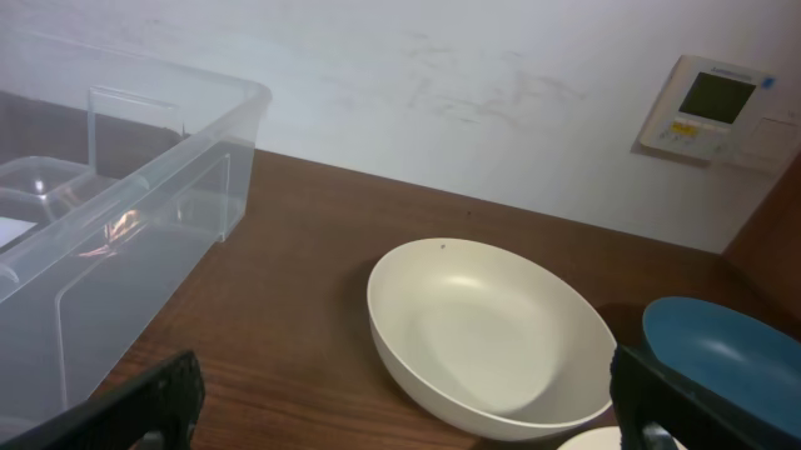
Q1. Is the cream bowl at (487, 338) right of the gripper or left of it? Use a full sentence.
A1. To reach the cream bowl at (487, 338), the hand has to go right.

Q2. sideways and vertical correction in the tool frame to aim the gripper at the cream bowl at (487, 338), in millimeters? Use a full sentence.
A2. To center the cream bowl at (487, 338) on the tool axis, the gripper moves 80 millimetres to the right and 173 millimetres down.

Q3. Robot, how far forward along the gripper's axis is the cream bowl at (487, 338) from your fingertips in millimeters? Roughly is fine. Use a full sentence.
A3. In the gripper's forward direction, the gap from the tips to the cream bowl at (487, 338) measures 217 millimetres.

